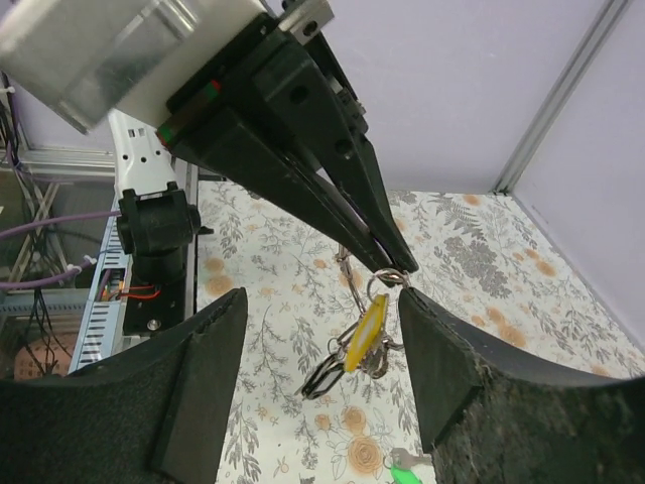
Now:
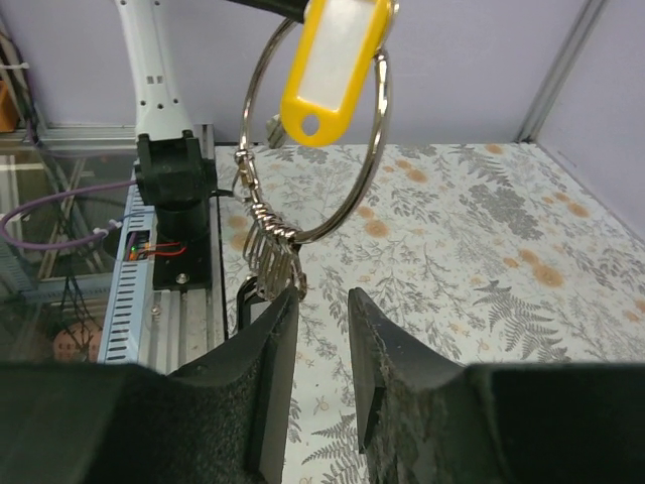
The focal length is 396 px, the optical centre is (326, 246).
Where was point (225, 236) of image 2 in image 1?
[200, 279]
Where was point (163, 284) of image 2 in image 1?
[134, 330]
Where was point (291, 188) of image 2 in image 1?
[271, 230]
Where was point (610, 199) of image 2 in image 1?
[576, 258]
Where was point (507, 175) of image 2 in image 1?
[482, 228]
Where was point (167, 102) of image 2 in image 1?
[150, 154]
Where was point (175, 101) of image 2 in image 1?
[158, 153]
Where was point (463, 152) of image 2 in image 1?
[441, 202]
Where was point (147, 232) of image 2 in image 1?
[122, 270]
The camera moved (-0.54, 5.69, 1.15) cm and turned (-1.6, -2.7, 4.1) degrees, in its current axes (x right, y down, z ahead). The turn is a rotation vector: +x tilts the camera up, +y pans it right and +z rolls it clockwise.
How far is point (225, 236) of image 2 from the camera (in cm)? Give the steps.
In image 1: (200, 279)
Lens distortion: small
With the camera's turn undone = (200, 279) rotated by (1.6, 2.7, -4.1) degrees = (223, 276)
Shift in y = 276 − 236 = 40 px
Pixels from centre = 276 − 246 = 30 px
Depth = (focal length × move down − pixels from centre × move ahead) ÷ shift = (396 × 5.69 − 30 × 1.15) ÷ 40 = (2253.24 − 34.5) ÷ 40 = 2218.74 ÷ 40 = 55.5 cm
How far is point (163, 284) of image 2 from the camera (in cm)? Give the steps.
In image 1: (134, 330)
Lens distortion: small
With the camera's turn undone = (134, 330) rotated by (1.6, 2.7, -4.1) degrees = (163, 329)
Shift in y = 329 − 284 = 45 px
Pixels from centre = 329 − 246 = 83 px
Depth = (focal length × move down − pixels from centre × move ahead) ÷ shift = (396 × 5.69 − 83 × 1.15) ÷ 45 = (2253.24 − 95.45) ÷ 45 = 2157.79 ÷ 45 = 48.0 cm
